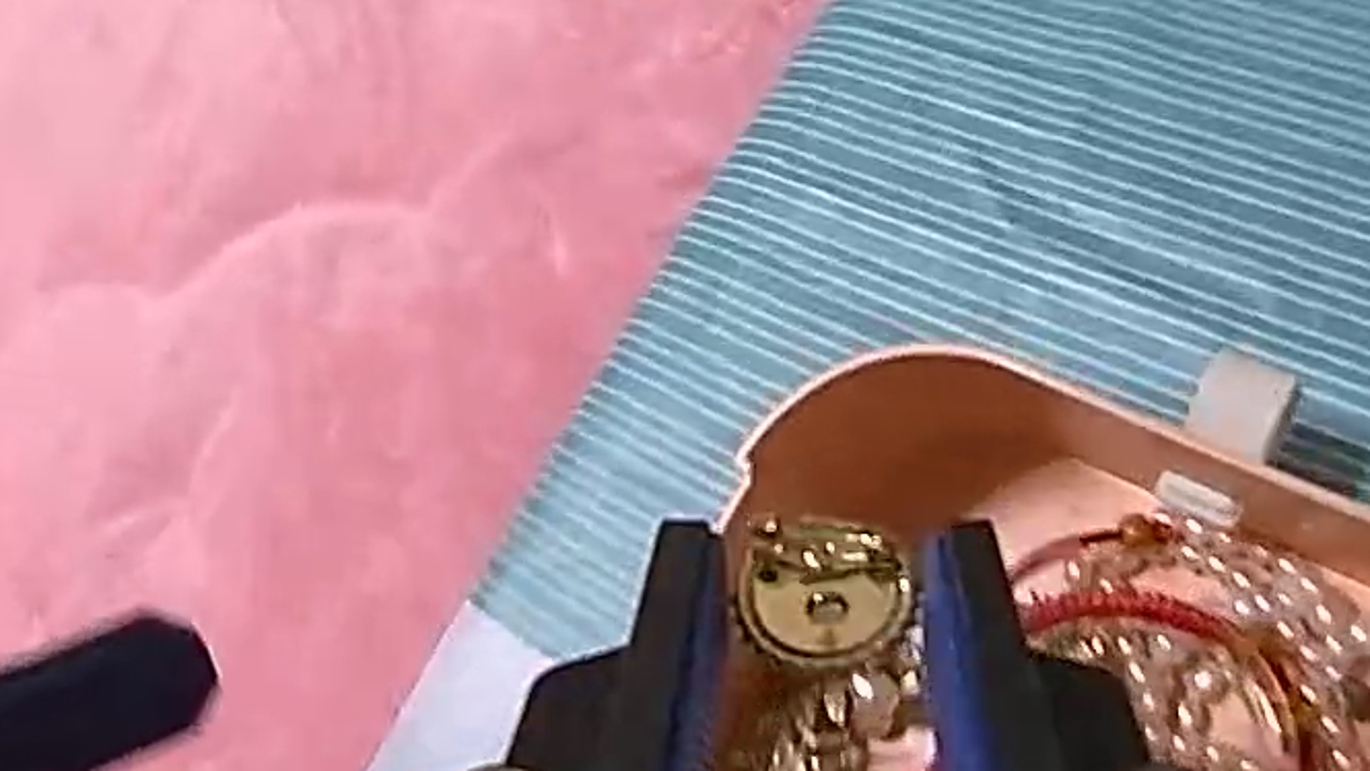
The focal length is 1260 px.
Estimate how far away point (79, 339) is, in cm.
56.1
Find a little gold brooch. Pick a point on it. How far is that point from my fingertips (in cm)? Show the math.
Where the fingertips would meet: at (832, 579), depth ≈ 12.9 cm
Little gold brooch: at (825, 600), depth ≈ 12.5 cm
Forward = object depth - fingertip depth = 12.5 - 12.9 = -0.4 cm
Right of the fingertips ≈ -0.1 cm
Down from the fingertips ≈ 0.1 cm
Distance = sqrt(forward^2 + right^2 + down^2) = sqrt((-0.4)^2 + (-0.1)^2 + 0.1^2) = 0.4 cm
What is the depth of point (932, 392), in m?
0.207
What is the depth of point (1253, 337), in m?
0.228
